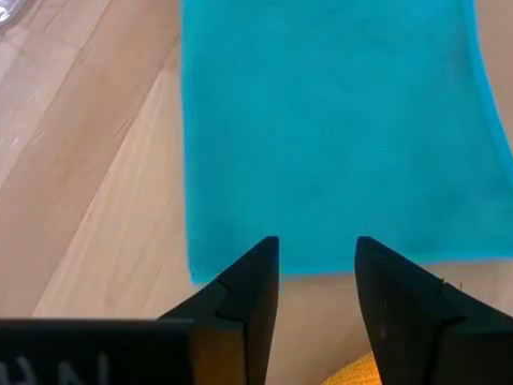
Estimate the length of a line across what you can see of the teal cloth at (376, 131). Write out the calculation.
Real span ≈ 15.3 cm
Edges: (185, 141), (501, 126)
Span in the image = sqrt((501 - 185)^2 + (141 - 126)^2) = 316 px
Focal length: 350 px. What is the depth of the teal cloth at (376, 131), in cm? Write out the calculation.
Depth = focal length * real span / span in the image = 350 * 15.3 / 316 = 16.9 cm
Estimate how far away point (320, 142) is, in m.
0.17
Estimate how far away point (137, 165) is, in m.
0.17
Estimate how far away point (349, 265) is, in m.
0.15
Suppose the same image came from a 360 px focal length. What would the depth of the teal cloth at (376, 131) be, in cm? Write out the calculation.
Depth = focal length * real span / span in the image = 360 * 15.3 / 316 = 17.4 cm
